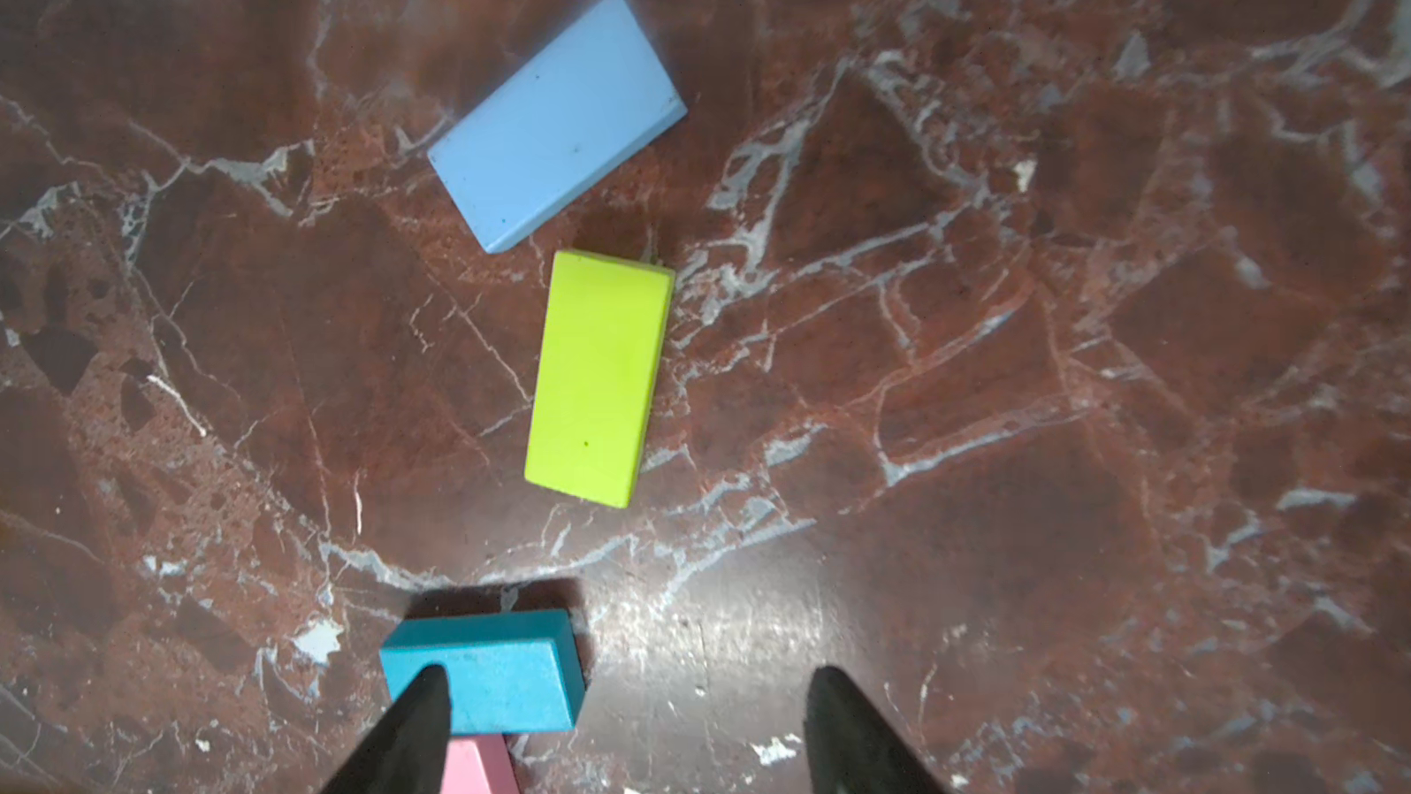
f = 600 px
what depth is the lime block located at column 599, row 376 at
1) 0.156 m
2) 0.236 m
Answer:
1)
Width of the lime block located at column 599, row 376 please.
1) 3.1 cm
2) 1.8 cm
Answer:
1)
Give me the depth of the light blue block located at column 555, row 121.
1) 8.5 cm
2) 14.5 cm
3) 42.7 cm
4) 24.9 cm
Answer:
2)
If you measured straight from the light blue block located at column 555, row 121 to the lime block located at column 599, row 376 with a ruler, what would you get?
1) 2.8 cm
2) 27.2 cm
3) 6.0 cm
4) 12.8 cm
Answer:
3)
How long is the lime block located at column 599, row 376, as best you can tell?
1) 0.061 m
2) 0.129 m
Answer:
1)
